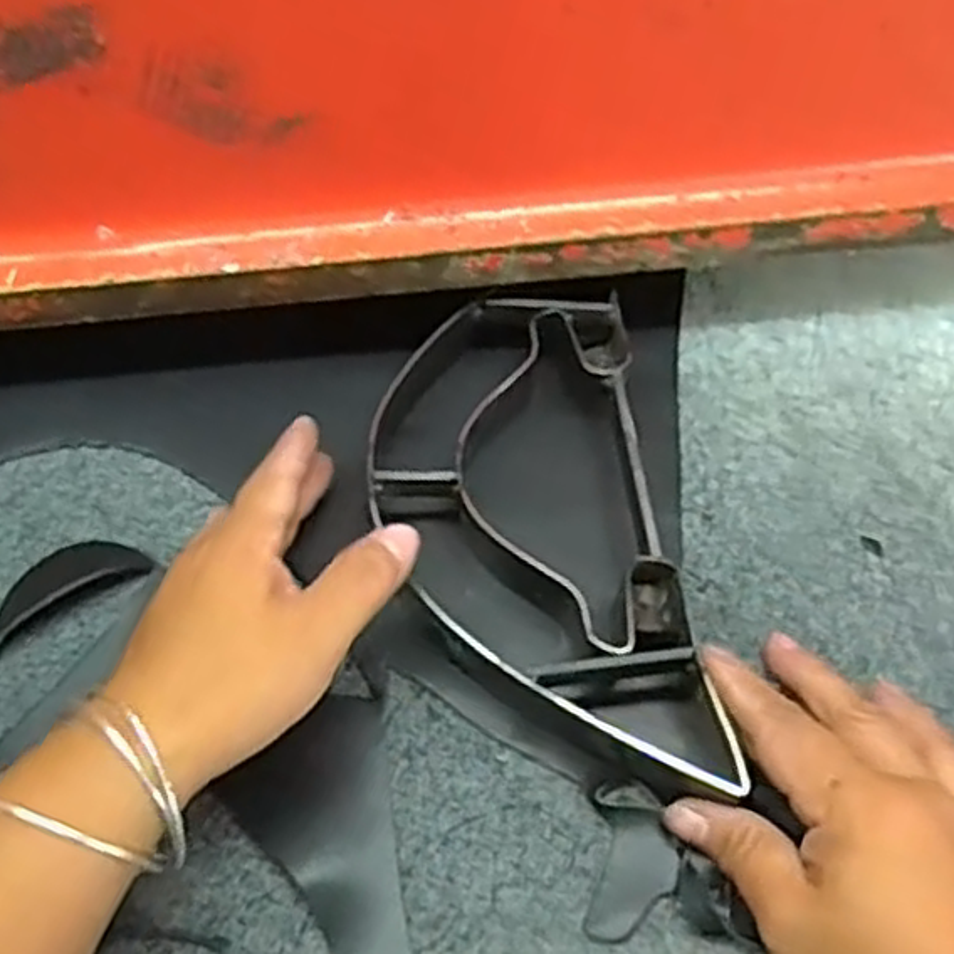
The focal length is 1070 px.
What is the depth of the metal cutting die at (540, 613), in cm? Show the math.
Opposite edges: (505, 296), (640, 773)
True size ≈ 19.8 cm
Apparent size = √((640 − 505)² + (773 − 296)²) = 496 px
Depth = focal length × true size / apparent size = 1070 × 19.8 / 496 = 42.7 cm
